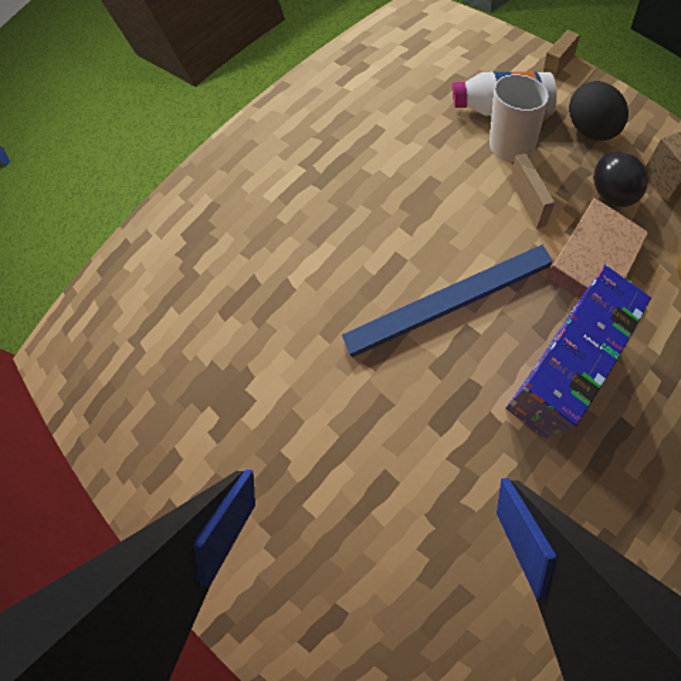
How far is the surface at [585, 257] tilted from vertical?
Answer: 90 degrees
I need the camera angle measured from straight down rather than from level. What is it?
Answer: 21 degrees
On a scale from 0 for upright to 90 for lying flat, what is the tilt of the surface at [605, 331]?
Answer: 90 degrees
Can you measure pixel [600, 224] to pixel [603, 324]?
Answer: 14.1 centimeters
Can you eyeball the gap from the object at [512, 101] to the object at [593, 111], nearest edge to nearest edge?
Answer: 4.3 centimeters
